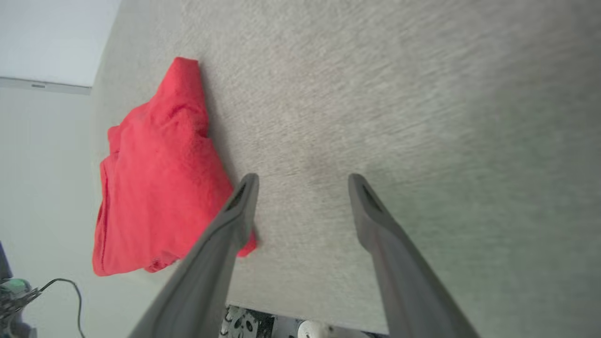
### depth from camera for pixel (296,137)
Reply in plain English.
From the lens, pixel (296,137) is about 0.133m away.

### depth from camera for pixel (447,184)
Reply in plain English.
From the lens, pixel (447,184) is about 0.094m away.

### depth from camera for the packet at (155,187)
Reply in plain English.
From the lens, the packet at (155,187) is about 0.171m away.

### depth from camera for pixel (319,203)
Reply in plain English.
From the lens, pixel (319,203) is about 0.132m away.

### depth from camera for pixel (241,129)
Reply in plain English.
From the lens, pixel (241,129) is about 0.160m away.

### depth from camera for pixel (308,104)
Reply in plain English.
From the lens, pixel (308,104) is about 0.125m away.

